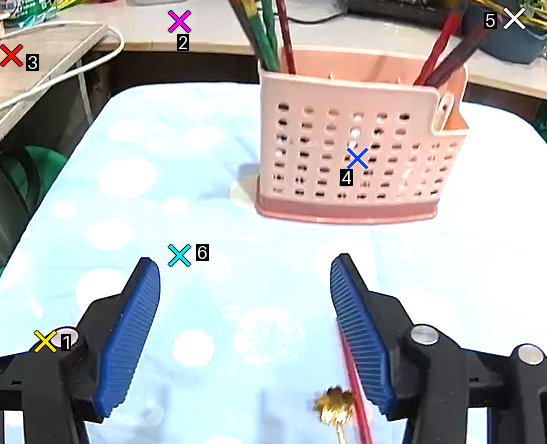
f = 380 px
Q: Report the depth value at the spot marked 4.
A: 30.4 cm
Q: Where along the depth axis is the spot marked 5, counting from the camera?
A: 55.6 cm
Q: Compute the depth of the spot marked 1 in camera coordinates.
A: 7.2 cm
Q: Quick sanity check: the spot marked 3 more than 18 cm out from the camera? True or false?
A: true
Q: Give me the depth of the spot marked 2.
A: 61.1 cm
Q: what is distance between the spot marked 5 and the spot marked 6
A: 73.6 cm
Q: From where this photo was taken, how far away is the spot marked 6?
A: 32.2 cm
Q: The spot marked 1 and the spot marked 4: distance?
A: 27.3 cm
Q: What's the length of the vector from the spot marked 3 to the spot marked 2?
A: 31.5 cm
